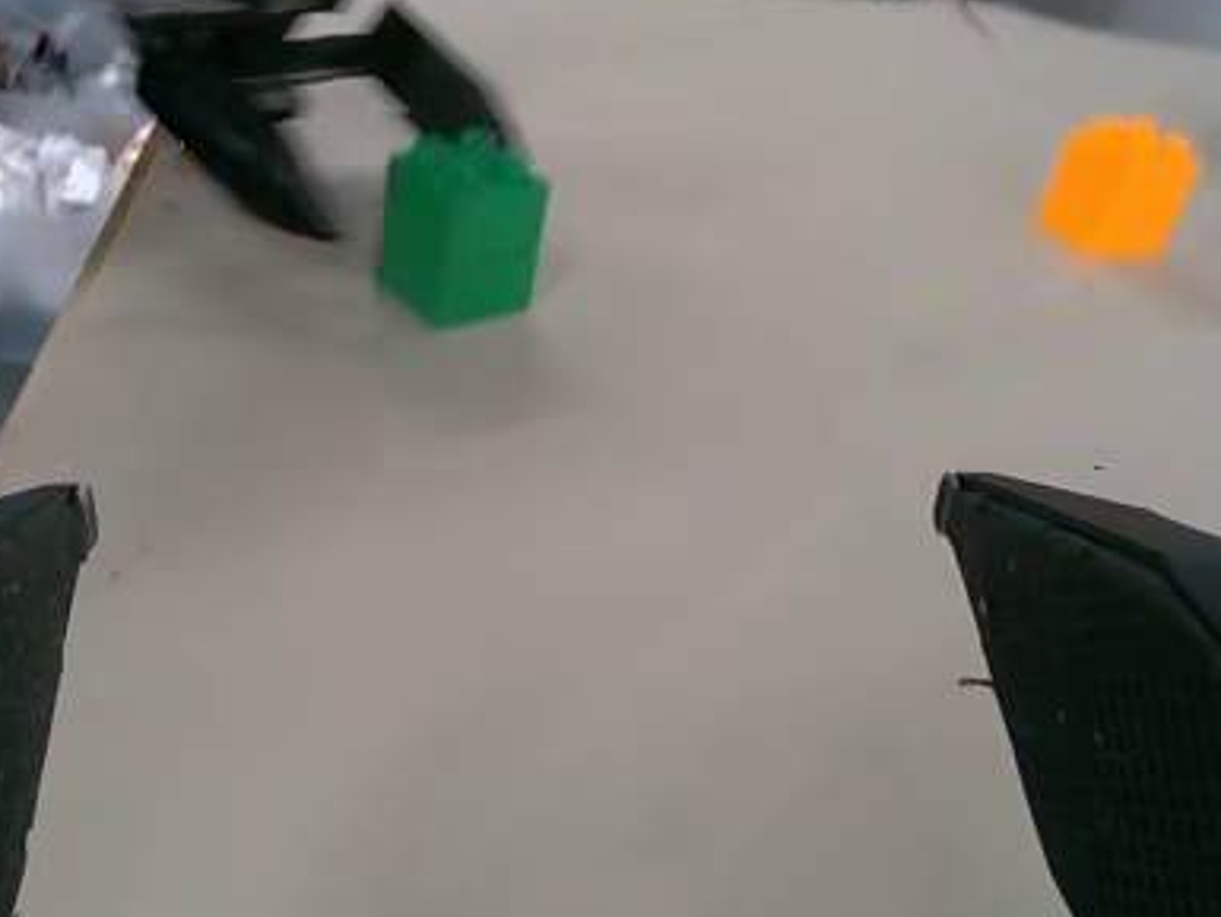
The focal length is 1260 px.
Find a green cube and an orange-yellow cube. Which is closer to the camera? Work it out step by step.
Green cube: at (467, 204), depth ≈ 32.4 cm
Orange-yellow cube: at (1124, 182), depth ≈ 44.2 cm
Comparison: 32.4 < 44.2
Closer: green cube
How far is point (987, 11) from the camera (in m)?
0.754
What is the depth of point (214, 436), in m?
0.287
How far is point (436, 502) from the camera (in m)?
0.277
